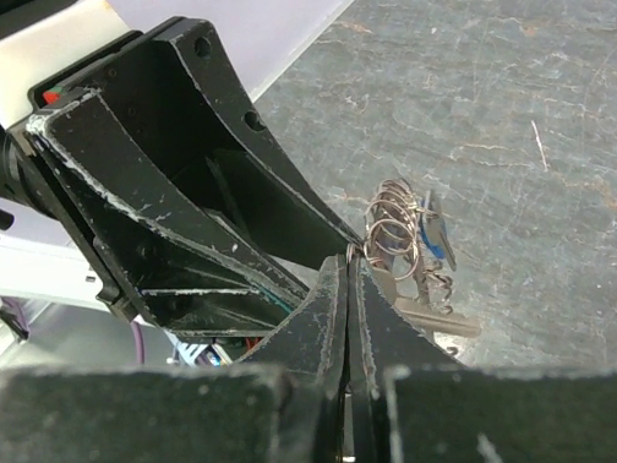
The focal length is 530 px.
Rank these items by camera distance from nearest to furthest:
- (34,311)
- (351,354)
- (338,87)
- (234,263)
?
(351,354)
(234,263)
(338,87)
(34,311)

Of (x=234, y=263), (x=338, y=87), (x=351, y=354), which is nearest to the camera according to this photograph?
(x=351, y=354)

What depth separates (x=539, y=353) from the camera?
500mm

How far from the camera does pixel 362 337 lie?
0.091m

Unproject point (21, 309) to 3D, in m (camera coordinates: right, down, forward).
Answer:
(-0.414, 0.112, 0.808)

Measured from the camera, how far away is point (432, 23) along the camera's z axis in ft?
2.304

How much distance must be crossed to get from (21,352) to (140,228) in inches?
27.32

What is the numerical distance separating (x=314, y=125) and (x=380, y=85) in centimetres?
10.5

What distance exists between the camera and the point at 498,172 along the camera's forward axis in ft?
1.919

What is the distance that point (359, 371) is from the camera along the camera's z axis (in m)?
0.076

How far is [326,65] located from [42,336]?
552 mm

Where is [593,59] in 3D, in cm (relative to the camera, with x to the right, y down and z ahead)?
(33.7, -20.3, 58.6)

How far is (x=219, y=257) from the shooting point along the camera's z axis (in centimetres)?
18.0

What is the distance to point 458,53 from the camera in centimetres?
66.6

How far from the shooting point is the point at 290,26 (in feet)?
2.650

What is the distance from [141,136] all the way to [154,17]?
1.855 ft

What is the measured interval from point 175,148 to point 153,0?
55.1cm

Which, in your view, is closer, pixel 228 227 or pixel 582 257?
pixel 228 227

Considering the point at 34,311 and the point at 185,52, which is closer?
the point at 185,52

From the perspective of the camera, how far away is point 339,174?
673mm

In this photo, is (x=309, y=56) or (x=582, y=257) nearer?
(x=582, y=257)

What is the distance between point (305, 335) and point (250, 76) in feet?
2.533

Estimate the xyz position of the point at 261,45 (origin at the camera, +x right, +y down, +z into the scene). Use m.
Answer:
(-0.071, -0.286, 0.808)
